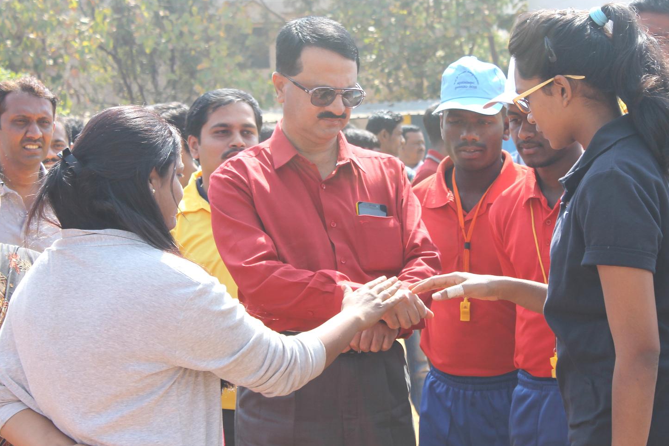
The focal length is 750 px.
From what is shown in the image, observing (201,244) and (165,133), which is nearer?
(165,133)

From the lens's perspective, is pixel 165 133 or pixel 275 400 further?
pixel 275 400

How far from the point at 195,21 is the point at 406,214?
12.1 metres

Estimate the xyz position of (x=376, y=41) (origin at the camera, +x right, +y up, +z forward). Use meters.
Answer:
(0.92, 3.94, 16.25)

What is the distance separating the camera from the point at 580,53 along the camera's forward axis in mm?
2116

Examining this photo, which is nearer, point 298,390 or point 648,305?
point 648,305

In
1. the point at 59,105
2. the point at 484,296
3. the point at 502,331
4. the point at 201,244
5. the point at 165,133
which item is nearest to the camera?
the point at 165,133

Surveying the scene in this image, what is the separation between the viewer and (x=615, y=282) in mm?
1878

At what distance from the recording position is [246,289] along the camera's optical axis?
9.21ft

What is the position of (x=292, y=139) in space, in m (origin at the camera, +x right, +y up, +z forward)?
(-0.18, 0.35, 3.17)

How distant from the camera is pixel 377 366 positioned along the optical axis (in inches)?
114

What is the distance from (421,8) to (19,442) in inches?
594

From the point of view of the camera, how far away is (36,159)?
4534 mm

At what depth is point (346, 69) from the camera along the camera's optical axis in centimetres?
309

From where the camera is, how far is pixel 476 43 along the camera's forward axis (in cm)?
1717

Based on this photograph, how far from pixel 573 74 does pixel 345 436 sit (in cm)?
156

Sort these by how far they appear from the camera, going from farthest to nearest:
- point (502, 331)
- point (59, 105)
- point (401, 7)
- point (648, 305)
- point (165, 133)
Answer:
point (401, 7)
point (59, 105)
point (502, 331)
point (165, 133)
point (648, 305)

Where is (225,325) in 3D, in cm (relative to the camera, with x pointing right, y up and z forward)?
(-29, -28, 201)

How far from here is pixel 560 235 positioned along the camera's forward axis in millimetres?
2117

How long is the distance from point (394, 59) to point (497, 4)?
250cm

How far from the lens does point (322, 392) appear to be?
2.83 m

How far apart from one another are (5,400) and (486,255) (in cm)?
211

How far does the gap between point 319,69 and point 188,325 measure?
1442 mm
